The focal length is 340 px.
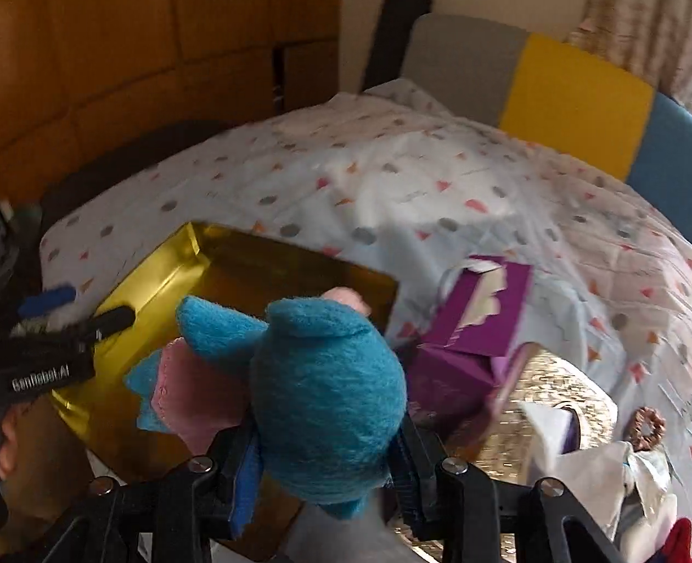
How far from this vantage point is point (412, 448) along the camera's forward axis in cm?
8.3

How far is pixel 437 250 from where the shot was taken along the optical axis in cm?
43.8

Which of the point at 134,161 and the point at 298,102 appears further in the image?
the point at 298,102

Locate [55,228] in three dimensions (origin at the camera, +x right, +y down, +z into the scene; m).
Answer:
(-0.571, -0.121, 0.478)

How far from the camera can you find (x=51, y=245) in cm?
44.4

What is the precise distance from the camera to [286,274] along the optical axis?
38.6cm

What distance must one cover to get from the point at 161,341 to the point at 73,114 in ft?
2.84

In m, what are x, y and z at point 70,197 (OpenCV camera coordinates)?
(-0.627, -0.213, 0.569)

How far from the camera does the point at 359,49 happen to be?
1249mm

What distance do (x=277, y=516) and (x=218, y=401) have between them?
168 mm

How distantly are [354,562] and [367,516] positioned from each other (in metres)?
0.04

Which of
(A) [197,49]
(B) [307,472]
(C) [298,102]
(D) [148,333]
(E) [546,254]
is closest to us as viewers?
(B) [307,472]

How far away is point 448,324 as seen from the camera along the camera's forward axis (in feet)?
0.68

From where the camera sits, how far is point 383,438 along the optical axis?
3.50 inches

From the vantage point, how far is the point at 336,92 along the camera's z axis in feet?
4.70

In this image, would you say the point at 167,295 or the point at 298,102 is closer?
the point at 167,295

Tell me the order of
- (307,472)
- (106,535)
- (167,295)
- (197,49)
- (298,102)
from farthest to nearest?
(298,102) → (197,49) → (167,295) → (307,472) → (106,535)

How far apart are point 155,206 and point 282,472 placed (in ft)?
1.83

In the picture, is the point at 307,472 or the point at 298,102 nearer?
the point at 307,472

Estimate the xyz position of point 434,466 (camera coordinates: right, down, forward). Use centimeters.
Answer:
(2.4, 4.7, 7.5)

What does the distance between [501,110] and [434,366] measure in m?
0.87

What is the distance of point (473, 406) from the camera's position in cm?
21.3

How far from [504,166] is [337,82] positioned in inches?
43.66
